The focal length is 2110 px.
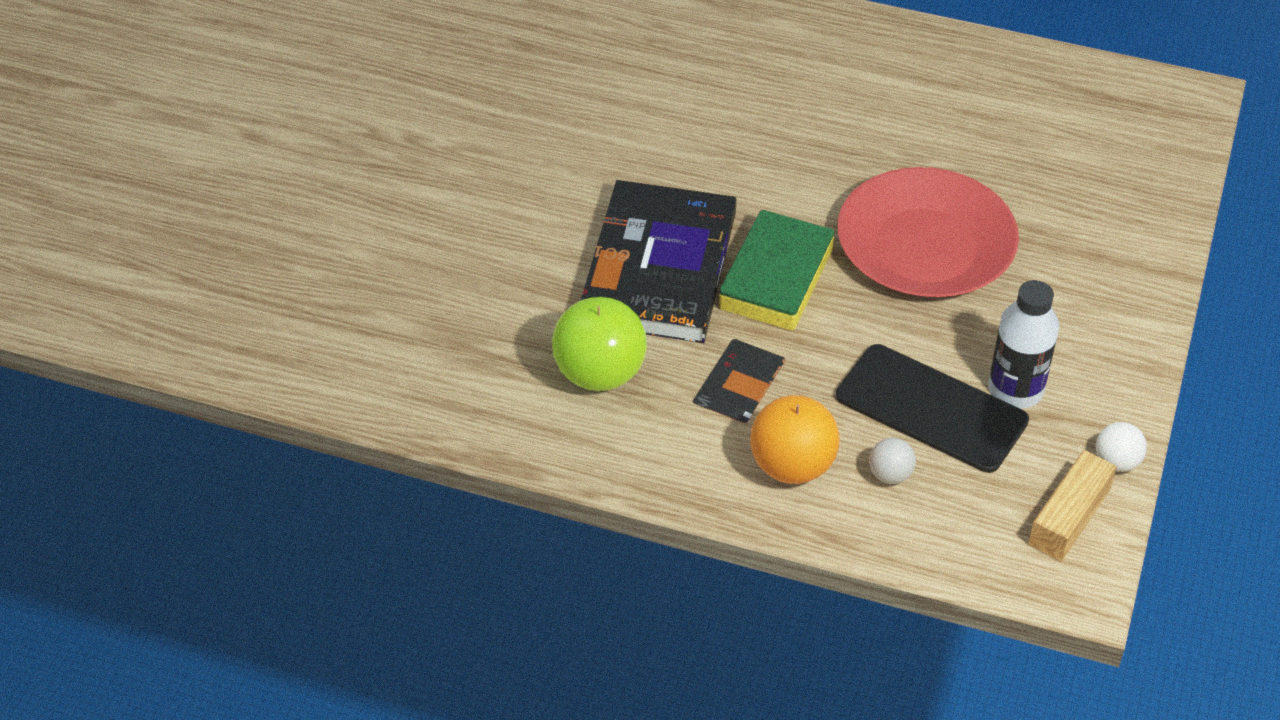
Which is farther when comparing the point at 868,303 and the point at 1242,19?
the point at 1242,19

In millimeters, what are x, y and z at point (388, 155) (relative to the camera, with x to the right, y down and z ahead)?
(-249, -203, 2092)

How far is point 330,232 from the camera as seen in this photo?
6.636ft

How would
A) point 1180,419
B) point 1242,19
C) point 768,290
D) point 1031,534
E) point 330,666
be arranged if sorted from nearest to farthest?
point 1031,534
point 768,290
point 330,666
point 1180,419
point 1242,19

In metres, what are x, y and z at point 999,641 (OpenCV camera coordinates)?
(0.421, 0.330, 2.473)

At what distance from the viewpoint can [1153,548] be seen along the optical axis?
2560mm

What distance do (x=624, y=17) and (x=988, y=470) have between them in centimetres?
68.6

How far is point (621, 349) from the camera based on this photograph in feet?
6.046

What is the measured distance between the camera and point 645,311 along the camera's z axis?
192.8 centimetres

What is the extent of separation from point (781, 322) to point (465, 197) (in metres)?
0.345

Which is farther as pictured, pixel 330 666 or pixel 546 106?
pixel 330 666

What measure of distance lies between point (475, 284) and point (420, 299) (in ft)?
0.176

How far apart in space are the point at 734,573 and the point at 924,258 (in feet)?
2.176

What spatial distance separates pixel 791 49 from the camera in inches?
86.47

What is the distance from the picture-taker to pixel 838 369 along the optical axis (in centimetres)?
191.1

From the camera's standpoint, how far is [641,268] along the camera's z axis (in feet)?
6.441

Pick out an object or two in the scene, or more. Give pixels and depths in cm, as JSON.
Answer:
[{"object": "plate", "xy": [928, 231], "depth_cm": 201.9}, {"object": "bottle", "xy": [1025, 346], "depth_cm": 181.8}]

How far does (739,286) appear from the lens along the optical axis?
76.40 inches
